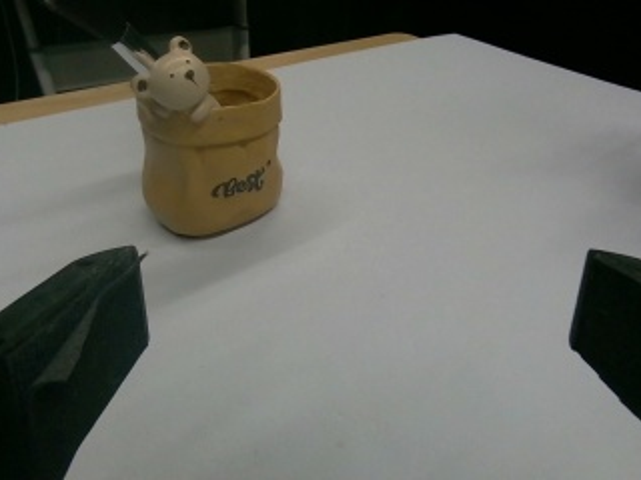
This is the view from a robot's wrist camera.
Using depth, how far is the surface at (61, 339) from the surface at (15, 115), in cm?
They're about 44.4 cm apart.
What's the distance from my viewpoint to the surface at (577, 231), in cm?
Close to 28.8 cm.
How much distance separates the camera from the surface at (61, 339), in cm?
The camera is 6.2 cm from the surface at (61, 339).
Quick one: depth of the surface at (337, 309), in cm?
22.1 cm, roughly.
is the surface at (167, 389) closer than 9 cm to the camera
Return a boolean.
False
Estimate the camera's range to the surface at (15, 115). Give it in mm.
Its depth is about 404 mm.
